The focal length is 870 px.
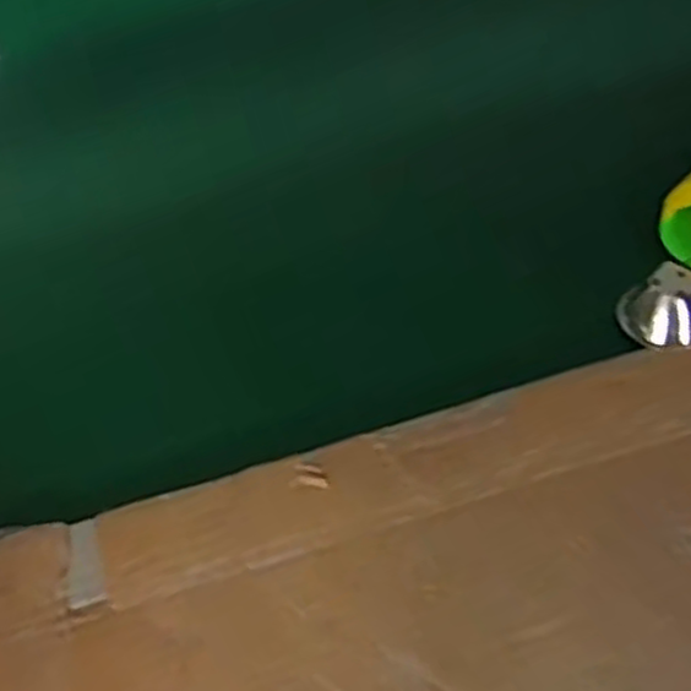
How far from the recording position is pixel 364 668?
14.89 inches

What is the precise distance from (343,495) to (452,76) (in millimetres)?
411

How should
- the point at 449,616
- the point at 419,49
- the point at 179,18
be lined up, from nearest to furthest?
1. the point at 449,616
2. the point at 419,49
3. the point at 179,18

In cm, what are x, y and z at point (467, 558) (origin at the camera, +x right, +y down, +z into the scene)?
(5.6, 9.8, 40.0)

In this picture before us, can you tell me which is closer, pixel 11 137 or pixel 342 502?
pixel 342 502

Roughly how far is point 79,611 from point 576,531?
9.07 inches

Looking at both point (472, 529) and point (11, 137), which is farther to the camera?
point (11, 137)

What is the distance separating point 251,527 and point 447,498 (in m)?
0.093

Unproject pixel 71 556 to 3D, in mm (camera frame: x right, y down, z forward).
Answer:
(-128, 99, 403)

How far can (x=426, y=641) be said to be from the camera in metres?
0.383

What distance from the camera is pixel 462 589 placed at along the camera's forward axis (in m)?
0.394

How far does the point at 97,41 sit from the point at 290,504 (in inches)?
25.34

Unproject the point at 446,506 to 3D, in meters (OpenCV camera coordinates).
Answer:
(0.047, 0.076, 0.410)

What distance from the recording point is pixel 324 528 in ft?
1.319

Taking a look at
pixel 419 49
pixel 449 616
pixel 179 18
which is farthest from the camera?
pixel 179 18

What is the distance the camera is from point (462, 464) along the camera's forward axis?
0.416 meters

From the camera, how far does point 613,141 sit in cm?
57.5

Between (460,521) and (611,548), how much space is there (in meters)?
0.069

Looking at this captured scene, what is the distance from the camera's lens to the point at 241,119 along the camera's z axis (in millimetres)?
858

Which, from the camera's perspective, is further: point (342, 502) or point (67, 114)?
point (67, 114)

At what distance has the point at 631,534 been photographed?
40.0 cm

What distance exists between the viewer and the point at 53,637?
0.389 m
